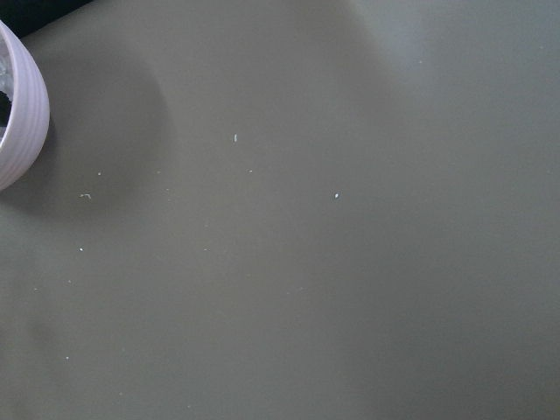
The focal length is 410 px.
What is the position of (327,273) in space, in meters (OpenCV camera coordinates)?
(0.044, 0.057, 0.383)

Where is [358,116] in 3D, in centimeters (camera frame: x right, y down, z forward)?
(7.4, -9.1, 38.8)

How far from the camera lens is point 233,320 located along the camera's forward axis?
0.391 m

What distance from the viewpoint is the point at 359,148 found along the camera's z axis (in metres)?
0.386

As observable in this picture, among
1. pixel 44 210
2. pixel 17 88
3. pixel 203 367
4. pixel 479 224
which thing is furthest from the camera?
pixel 44 210

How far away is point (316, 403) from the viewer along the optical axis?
377 millimetres

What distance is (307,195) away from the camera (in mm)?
390

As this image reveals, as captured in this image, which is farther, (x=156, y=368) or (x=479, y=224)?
(x=156, y=368)

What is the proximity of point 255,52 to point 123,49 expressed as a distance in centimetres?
13.9

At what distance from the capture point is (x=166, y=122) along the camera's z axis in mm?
412

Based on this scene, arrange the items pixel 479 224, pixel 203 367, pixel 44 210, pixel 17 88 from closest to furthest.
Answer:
pixel 17 88 < pixel 479 224 < pixel 203 367 < pixel 44 210

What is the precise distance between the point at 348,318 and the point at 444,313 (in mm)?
86

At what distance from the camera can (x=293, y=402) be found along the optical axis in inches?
14.95

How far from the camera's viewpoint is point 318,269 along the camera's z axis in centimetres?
38.4

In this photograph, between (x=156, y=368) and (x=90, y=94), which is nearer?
(x=156, y=368)

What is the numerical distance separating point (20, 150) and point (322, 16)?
304 mm

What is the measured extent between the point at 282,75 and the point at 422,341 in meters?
0.283

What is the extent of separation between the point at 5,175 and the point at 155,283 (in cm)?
16.3

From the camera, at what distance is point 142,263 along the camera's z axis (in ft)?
1.333

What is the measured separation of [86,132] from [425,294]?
0.373 meters

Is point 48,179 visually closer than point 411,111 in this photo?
No

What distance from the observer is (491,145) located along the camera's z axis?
37.1 cm

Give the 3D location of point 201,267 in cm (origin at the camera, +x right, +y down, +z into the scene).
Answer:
(-7.7, 5.4, 39.8)
